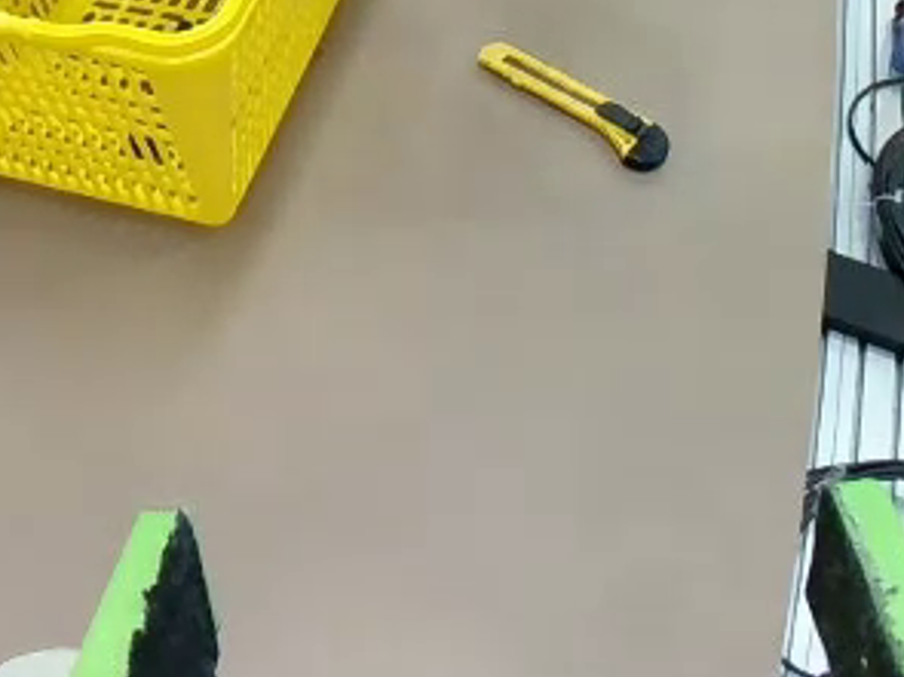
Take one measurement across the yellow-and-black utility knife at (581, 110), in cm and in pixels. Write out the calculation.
Actual span: about 14.2 cm
Opposite edges: (483, 53), (663, 158)
Apparent span = sqrt((663 - 483)^2 + (158 - 53)^2) = 208 px
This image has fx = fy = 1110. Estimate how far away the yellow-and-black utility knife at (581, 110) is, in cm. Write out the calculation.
Depth = focal length * actual span / apparent span = 1110 * 14.2 / 208 = 75.8 cm
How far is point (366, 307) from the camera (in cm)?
62.1
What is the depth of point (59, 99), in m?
0.545
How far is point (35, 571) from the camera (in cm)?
51.2
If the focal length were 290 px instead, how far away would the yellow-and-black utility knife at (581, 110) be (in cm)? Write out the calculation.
Depth = focal length * actual span / apparent span = 290 * 14.2 / 208 = 19.8 cm
